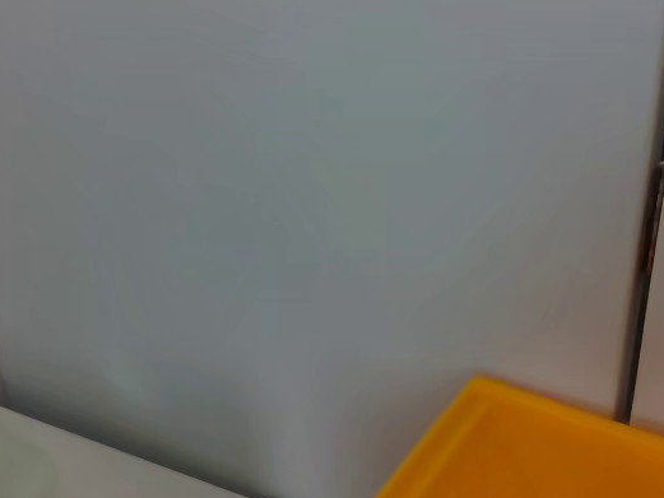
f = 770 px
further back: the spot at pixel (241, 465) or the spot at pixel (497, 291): the spot at pixel (241, 465)
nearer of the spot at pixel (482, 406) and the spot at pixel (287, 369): the spot at pixel (482, 406)
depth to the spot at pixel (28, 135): 16.6 in
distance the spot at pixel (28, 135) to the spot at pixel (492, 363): 10.8 in
